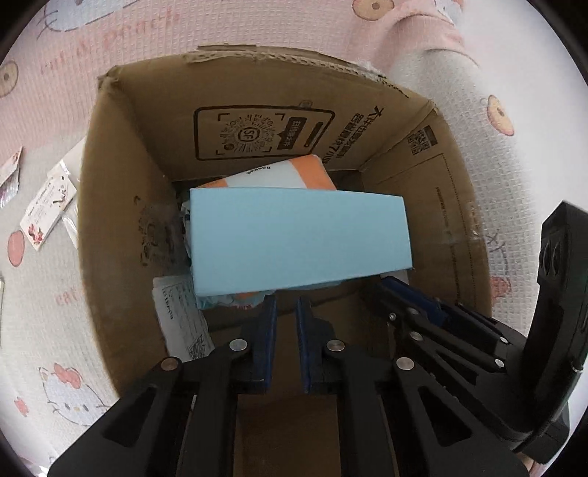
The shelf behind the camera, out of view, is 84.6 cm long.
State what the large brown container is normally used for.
It is normally used for packing, shipping or storing things.
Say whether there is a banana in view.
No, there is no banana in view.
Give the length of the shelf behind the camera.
84.6 cm
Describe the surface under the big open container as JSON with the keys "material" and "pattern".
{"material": "fabric", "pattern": "cartoon characters on pink and white"}
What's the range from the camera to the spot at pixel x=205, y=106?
About 0.111 m.
